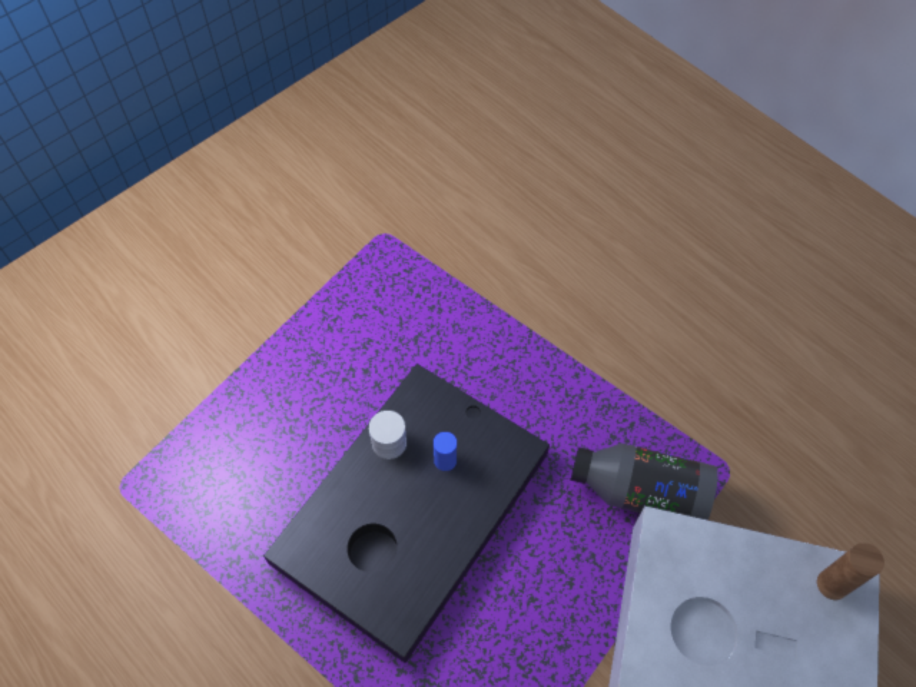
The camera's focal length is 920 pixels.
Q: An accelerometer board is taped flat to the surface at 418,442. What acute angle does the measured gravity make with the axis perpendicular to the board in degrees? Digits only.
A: 0
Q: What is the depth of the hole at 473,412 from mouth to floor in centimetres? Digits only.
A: 0.4
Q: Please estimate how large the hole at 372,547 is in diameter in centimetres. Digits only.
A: 4.2
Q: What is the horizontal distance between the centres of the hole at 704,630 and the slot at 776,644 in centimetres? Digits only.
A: 5.4
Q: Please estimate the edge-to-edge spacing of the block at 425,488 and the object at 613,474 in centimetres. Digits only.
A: 2.4
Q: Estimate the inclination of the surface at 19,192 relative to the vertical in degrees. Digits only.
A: 0
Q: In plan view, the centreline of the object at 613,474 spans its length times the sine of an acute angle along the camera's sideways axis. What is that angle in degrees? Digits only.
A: 75
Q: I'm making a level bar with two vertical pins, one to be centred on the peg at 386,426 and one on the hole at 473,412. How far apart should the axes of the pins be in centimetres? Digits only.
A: 8.0
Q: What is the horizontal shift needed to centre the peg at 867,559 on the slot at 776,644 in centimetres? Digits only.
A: 6.9
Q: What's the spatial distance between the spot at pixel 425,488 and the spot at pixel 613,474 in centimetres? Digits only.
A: 16.0
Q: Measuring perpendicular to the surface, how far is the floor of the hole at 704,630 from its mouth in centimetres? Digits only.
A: 0.8
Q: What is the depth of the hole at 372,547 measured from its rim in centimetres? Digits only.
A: 2.3
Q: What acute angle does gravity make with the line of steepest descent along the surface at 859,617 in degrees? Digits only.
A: 90
